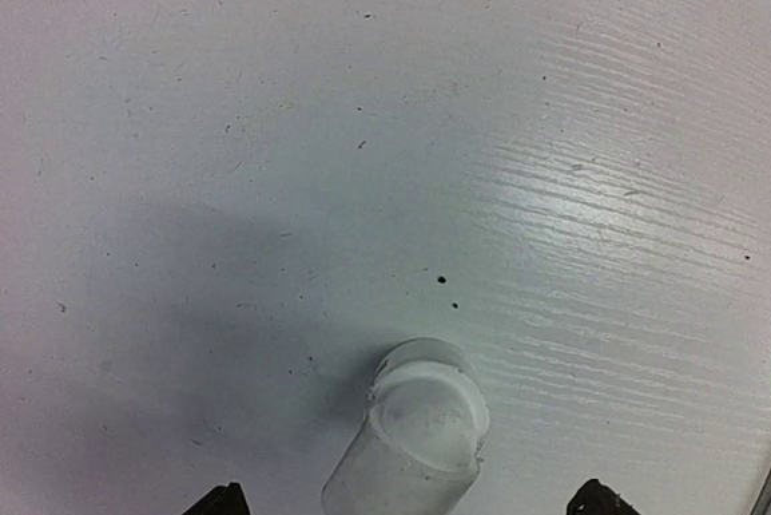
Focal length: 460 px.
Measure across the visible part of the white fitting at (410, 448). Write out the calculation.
Real size: about 3.2 cm
Edges: (360, 426), (475, 478)
Apparent size = sqrt((475 - 360)^2 + (478 - 426)^2) = 126 px
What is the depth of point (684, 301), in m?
0.15
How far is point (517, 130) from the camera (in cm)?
14.7
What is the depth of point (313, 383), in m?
0.16
